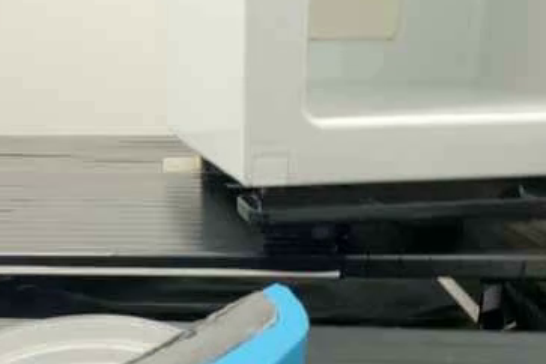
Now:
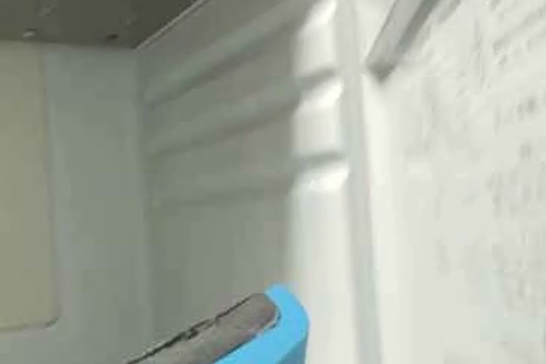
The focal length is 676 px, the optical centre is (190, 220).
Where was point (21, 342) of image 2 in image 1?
[363, 54]
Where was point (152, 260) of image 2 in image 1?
out of view
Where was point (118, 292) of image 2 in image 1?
[452, 19]
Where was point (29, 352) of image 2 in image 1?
[367, 64]
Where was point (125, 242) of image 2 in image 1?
out of view
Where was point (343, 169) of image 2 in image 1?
out of view
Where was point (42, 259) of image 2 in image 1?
out of view
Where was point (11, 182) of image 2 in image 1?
out of view
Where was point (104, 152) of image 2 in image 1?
out of view
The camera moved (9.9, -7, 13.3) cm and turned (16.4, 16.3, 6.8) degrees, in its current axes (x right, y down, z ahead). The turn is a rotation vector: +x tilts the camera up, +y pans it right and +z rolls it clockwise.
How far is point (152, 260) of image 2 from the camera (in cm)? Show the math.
Match in image 1: out of view, so can't triangulate
Estimated depth ≈ 58.5 cm
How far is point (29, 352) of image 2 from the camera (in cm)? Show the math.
Match in image 1: (367, 64)
Lens distortion: small
Without the rotation = (367, 64) rotated by (-16.4, -16.3, -6.8) degrees = (161, 255)
Parallax in x = 161 − 29 = 132 px
Pixels from centre = 161 − 190 = -29 px
Depth = (focal length × move right − pixels from centre × move ahead) ÷ parallax = (676 × 9.9 − (-29) × 13.3) ÷ 132 = (6692.4 − (-385.7)) ÷ 132 = 7078.1 ÷ 132 = 53.6 cm
